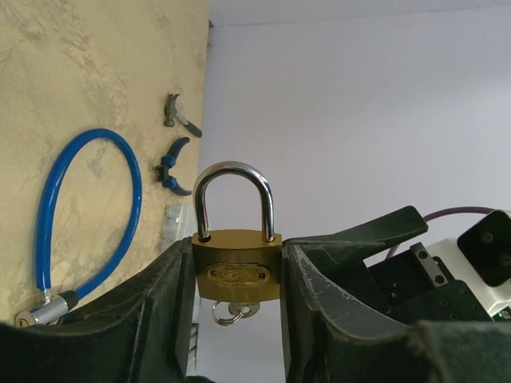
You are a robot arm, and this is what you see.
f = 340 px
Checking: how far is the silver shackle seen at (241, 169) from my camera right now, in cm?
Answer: 13.2 centimeters.
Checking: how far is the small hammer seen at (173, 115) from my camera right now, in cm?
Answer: 61.6 centimeters.
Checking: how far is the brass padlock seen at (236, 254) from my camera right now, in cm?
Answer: 13.3 centimeters.
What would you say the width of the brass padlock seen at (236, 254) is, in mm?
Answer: 31 millimeters.
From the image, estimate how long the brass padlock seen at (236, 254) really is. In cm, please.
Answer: 5.7 centimeters.
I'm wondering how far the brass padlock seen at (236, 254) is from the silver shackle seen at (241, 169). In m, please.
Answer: 0.033 meters.
